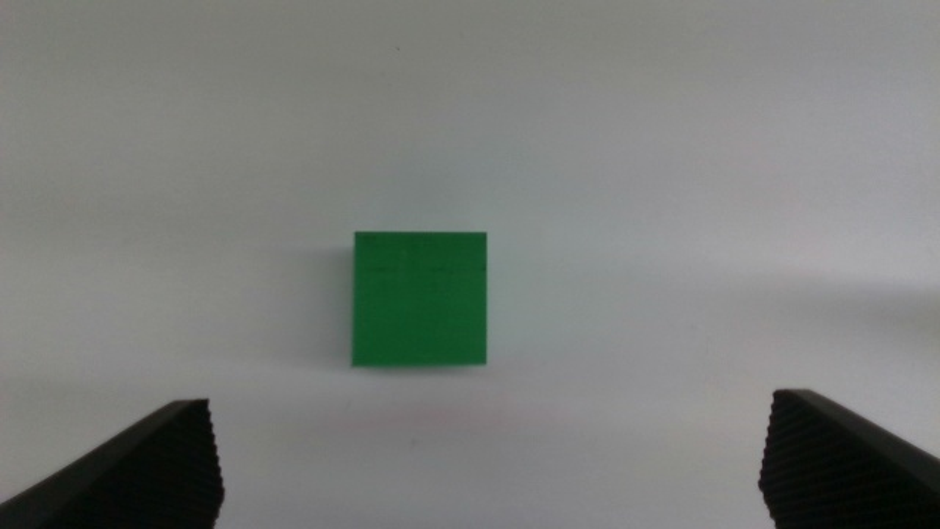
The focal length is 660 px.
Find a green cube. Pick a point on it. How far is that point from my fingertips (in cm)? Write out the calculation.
Where the fingertips would meet: pixel (501, 447), depth ≈ 11.9 cm
Green cube: pixel (419, 321), depth ≈ 24.7 cm
Ahead = object depth − fingertip depth = 24.7 − 11.9 = 12.8 cm
Right of the fingertips ≈ -2.3 cm
Down from the fingertips ≈ -1.2 cm
Distance = √(ahead² + right² + down²) = √(12.8² + (-2.3)² + (-1.2)²) = 13.1 cm
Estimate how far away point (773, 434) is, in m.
0.115
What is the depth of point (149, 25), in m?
0.285
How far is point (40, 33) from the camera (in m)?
0.282
